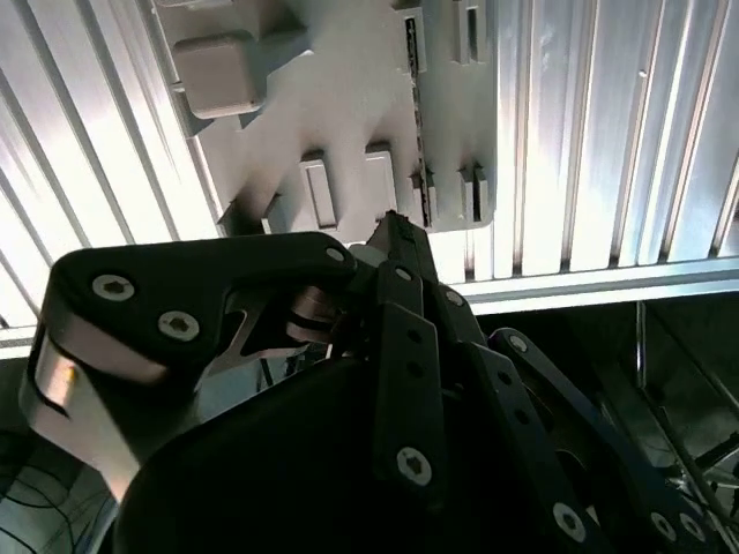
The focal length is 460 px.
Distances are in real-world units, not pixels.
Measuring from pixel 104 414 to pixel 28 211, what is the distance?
1.274 feet

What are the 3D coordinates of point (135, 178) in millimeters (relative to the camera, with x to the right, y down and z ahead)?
(-180, -73, 351)

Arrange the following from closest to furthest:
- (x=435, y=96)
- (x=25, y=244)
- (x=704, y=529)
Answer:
(x=704, y=529), (x=435, y=96), (x=25, y=244)

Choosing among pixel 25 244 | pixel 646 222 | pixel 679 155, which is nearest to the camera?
pixel 679 155

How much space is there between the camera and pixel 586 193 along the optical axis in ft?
1.134

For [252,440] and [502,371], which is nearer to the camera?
[252,440]

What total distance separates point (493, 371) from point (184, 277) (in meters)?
0.065

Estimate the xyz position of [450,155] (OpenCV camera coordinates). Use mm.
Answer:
(59, -84, 327)

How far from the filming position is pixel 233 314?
99 millimetres

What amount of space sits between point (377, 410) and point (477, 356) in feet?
0.120

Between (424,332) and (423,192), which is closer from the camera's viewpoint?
(424,332)

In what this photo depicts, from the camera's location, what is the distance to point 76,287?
72mm

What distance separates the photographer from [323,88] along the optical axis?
0.306m

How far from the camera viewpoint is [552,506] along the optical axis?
0.225ft

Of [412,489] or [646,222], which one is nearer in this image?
[412,489]

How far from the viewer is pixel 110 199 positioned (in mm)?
362

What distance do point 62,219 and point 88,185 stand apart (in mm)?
44

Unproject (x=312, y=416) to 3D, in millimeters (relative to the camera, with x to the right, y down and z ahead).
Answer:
(-9, 24, 75)

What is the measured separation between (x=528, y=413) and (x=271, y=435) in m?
0.050

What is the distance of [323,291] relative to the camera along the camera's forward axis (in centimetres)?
11.1

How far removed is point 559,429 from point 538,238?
0.286 metres

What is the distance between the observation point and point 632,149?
327 millimetres

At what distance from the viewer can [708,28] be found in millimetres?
285
